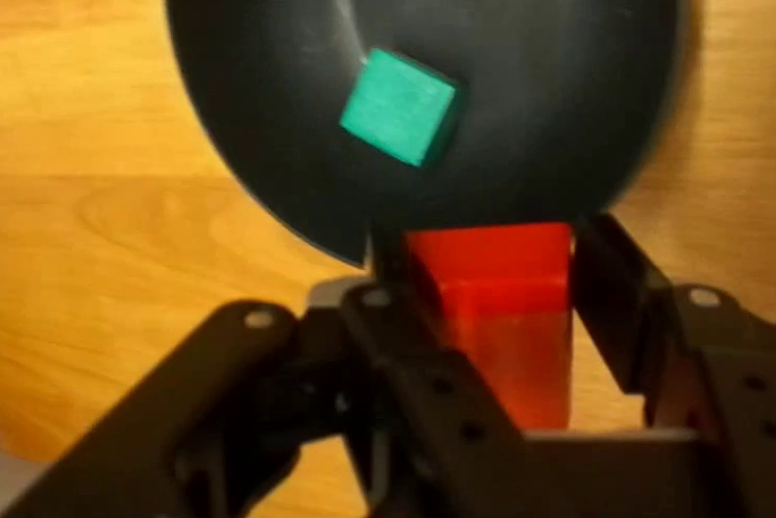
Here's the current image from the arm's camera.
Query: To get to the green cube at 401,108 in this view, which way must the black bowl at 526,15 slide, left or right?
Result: Left.
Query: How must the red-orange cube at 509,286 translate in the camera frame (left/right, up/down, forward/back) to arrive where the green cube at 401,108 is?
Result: Left by 1.3 cm, up by 5.1 cm, forward by 14.0 cm.
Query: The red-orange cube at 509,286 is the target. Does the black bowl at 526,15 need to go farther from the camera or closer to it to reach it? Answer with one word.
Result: Closer.
